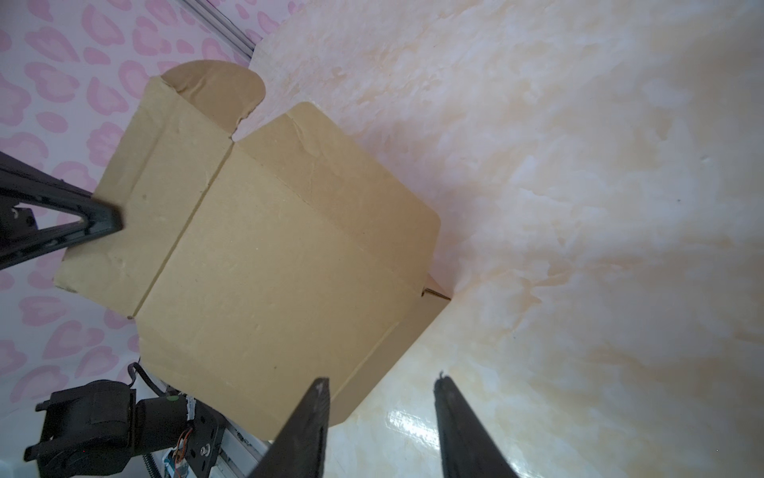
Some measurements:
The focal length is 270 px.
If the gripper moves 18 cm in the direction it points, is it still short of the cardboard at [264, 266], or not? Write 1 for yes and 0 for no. 0
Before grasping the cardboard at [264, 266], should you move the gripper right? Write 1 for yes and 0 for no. 0
